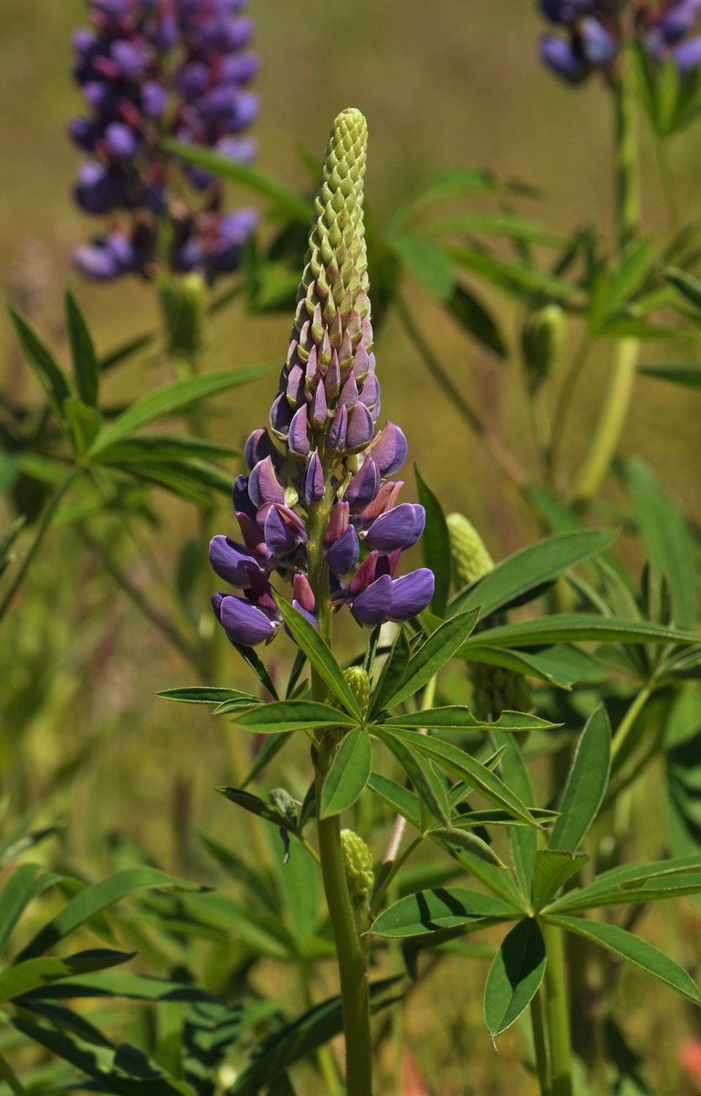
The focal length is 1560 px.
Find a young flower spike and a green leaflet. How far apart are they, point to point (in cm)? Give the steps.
Young flower spike: pixel (324, 443), depth ≈ 43.1 cm
Green leaflet: pixel (99, 903), depth ≈ 47.9 cm
Difference across the image ≈ 15.5 cm
Depth difference = 47.9 − 43.1 = 4.8 cm
Distance = √(difference across the image² + depth difference²) = √(15.5² + 4.8²) = 16.2 cm
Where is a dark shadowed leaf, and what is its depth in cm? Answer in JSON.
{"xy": [584, 784], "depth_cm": 47.3}
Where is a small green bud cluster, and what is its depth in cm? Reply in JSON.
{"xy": [184, 314], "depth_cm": 69.7}
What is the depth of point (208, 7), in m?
0.77
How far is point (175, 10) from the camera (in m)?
0.76
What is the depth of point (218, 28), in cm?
75.7
